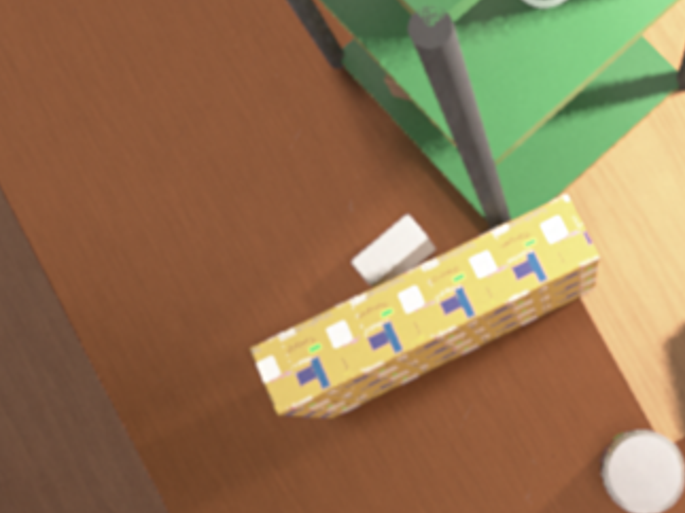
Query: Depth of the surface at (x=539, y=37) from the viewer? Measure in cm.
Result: 77.0
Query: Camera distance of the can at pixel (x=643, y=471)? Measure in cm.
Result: 87.9
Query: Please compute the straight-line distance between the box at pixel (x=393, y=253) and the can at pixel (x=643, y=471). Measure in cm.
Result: 29.6
